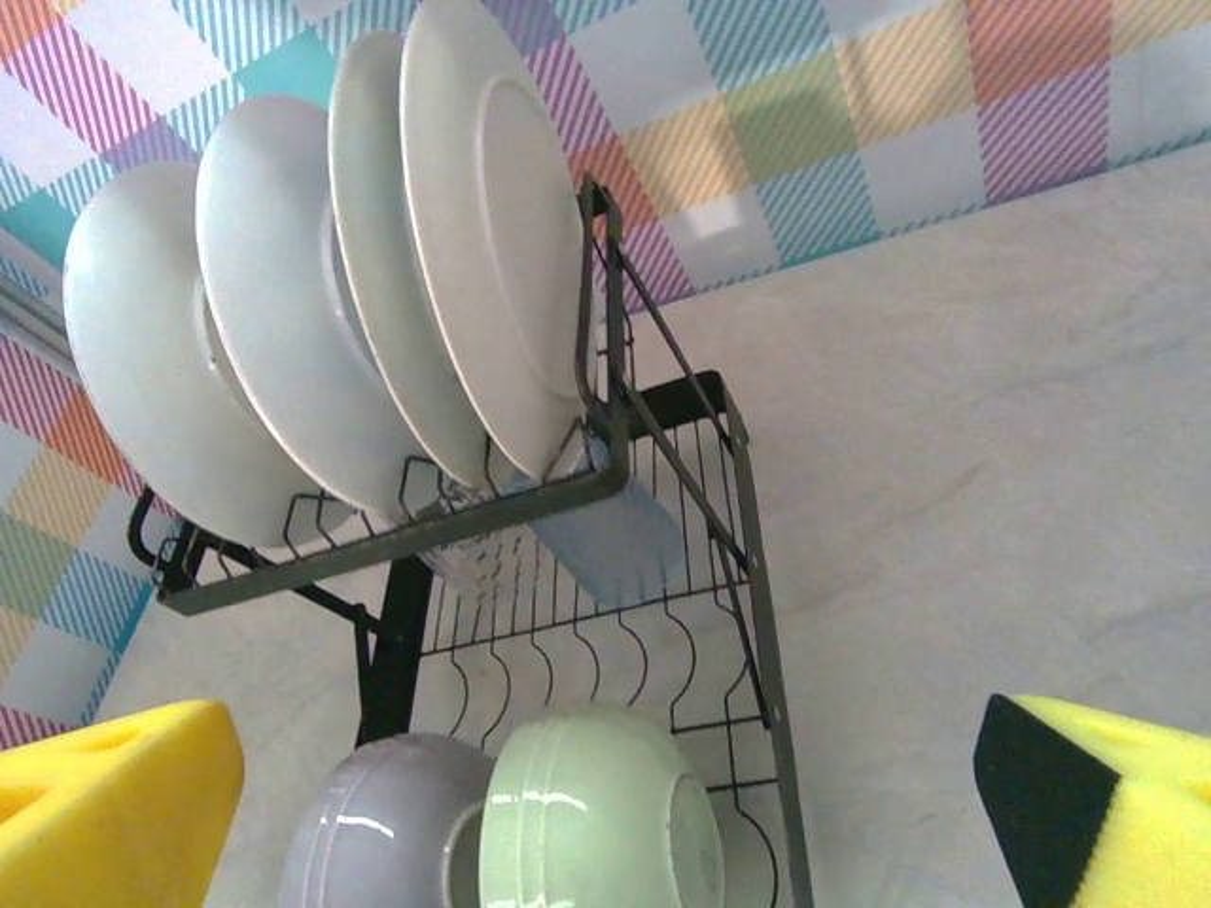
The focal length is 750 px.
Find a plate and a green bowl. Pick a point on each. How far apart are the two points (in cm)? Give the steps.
Plate: at (161, 386), depth ≈ 30.9 cm
Green bowl: at (598, 818), depth ≈ 31.2 cm
Gap in the image plane ≈ 25.8 cm
Depth gap = 31.2 - 30.9 = 0.3 cm
Straight-line distance = √(gap in the image plane² + depth gap²) = √(25.8² + 0.3²) = 25.8 cm
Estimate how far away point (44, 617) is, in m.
0.792
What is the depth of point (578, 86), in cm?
57.9
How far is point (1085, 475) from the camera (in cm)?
45.3
